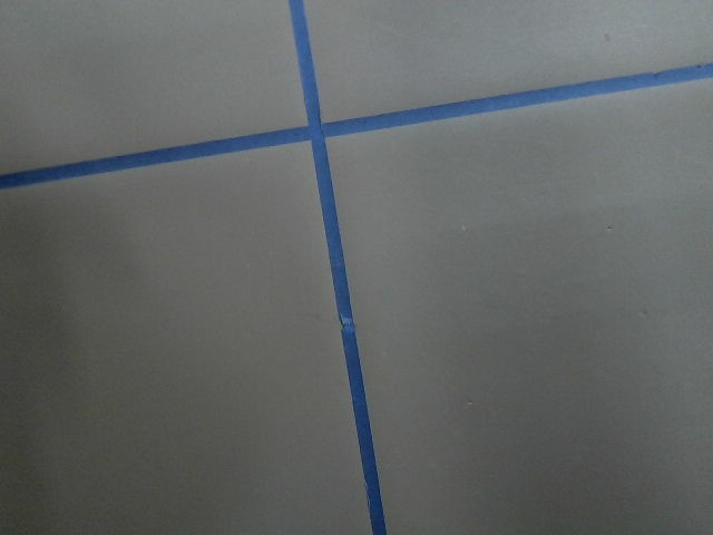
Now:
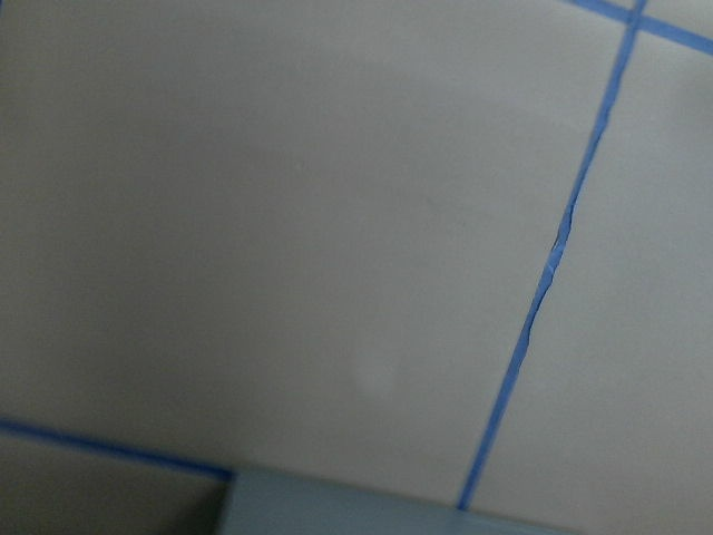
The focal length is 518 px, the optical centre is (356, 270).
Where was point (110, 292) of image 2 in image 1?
[517, 489]
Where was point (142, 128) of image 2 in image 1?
[496, 332]
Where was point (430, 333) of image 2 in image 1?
out of view
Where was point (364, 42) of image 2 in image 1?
[662, 173]
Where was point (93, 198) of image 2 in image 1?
[475, 412]
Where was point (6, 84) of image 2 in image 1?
[371, 344]
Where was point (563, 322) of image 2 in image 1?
out of view
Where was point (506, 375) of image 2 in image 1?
out of view
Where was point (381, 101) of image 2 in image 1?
[696, 216]
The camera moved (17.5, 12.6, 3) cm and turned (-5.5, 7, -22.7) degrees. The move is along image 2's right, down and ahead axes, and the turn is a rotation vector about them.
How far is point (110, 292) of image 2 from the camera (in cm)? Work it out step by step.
Match in image 1: (517, 489)
Lens distortion: small
With the camera's turn undone = (517, 489) rotated by (5.5, -7, 22.7) degrees = (366, 460)
Parallax in x = 366 - 110 = 256 px
Pixels from centre = 366 - 356 = 10 px
Depth = (focal length · move right - pixels from centre · move ahead) / parallax = (518 · 17.5 - 10 · 3) / 256 = (9065 - 30) / 256 = 9035 / 256 = 35.3 cm
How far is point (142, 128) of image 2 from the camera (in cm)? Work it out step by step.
Match in image 1: (496, 332)
Lens distortion: small
With the camera's turn undone = (496, 332) rotated by (5.5, -7, 22.7) degrees = (407, 318)
Parallax in x = 407 - 142 = 265 px
Pixels from centre = 407 - 356 = 51 px
Depth = (focal length · move right - pixels from centre · move ahead) / parallax = (518 · 17.5 - 51 · 3) / 265 = (9065 - 153) / 265 = 8912 / 265 = 33.6 cm
